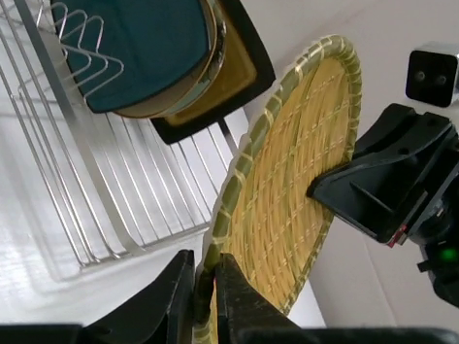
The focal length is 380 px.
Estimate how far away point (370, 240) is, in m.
0.884
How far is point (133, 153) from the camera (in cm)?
56.6
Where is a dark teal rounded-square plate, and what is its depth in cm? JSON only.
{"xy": [153, 17], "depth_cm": 45.3}
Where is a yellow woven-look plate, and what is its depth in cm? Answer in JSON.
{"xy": [266, 223], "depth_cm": 21.1}
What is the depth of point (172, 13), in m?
0.447
